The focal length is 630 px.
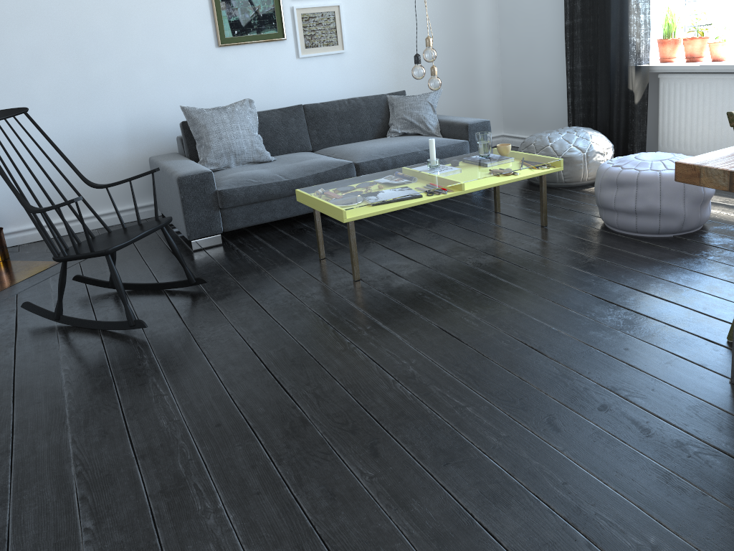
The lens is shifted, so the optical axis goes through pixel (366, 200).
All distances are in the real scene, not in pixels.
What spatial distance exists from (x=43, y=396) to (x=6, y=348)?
60 centimetres

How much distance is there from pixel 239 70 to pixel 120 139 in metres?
1.05

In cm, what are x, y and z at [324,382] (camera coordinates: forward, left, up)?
(225, 15, -65)

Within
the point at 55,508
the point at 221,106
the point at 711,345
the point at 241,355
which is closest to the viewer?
the point at 55,508

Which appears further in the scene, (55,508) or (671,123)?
(671,123)

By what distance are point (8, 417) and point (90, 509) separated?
72 cm

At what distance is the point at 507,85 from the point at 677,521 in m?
5.06

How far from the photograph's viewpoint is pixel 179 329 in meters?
2.81

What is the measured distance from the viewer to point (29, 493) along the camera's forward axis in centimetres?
182

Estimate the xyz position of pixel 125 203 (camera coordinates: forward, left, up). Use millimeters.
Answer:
(4758, 1818, -24)

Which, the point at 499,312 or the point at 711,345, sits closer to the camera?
the point at 711,345

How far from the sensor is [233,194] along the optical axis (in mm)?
3909

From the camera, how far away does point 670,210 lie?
3.26m

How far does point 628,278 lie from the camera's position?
2875 mm

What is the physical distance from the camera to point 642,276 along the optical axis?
288 cm

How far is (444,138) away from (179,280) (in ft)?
7.78

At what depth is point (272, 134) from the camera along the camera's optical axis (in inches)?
187

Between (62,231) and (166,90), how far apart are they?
128 cm

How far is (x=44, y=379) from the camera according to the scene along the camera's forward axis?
8.13 ft

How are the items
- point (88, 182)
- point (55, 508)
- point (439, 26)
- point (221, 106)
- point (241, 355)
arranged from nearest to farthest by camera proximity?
point (55, 508)
point (241, 355)
point (88, 182)
point (221, 106)
point (439, 26)

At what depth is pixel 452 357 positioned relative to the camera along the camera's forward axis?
7.65ft

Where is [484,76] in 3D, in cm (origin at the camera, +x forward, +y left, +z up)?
(612, -114, 120)

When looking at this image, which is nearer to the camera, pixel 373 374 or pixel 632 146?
pixel 373 374
